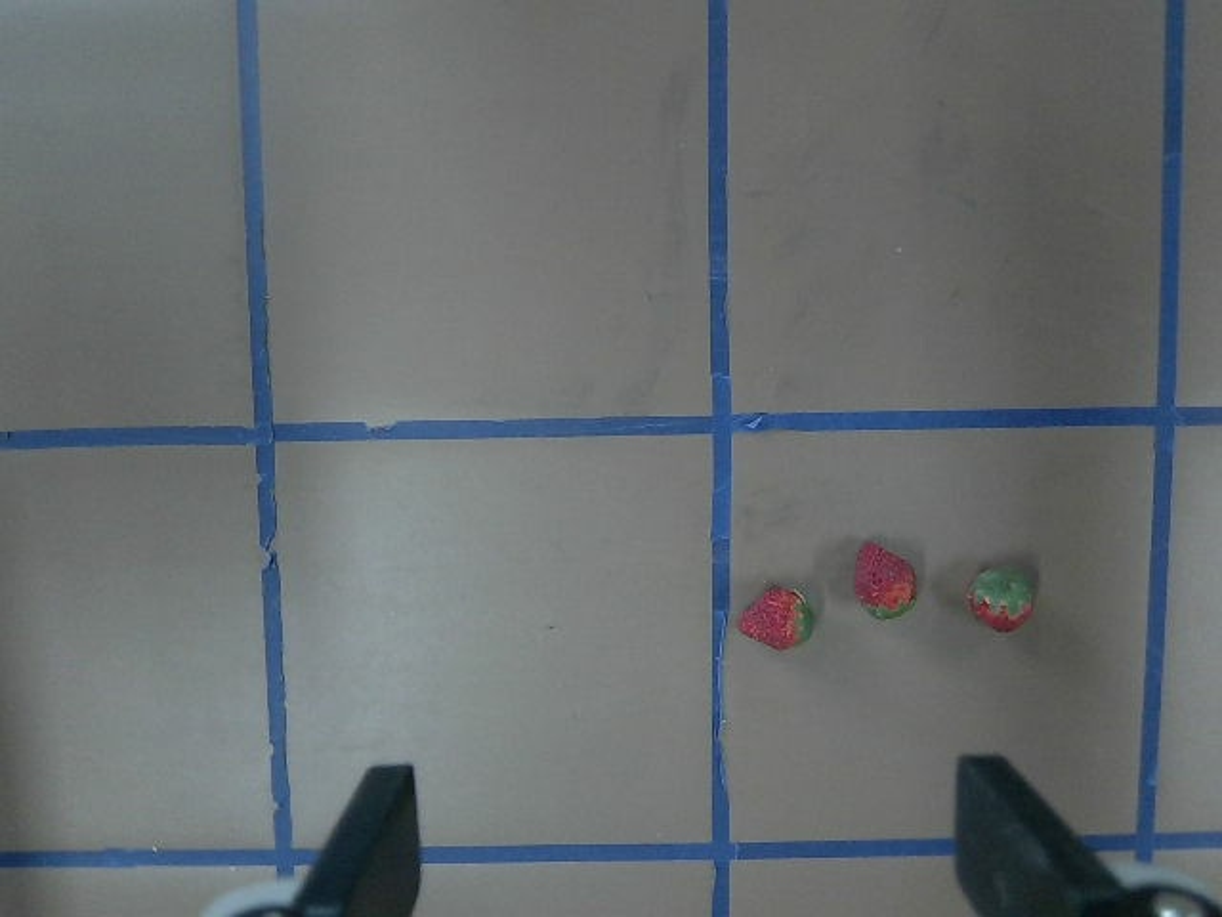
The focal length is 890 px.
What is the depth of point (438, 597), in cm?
47.8
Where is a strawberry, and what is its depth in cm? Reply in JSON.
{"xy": [778, 619], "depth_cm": 45.4}
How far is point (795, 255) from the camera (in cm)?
46.1
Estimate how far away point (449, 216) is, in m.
0.459
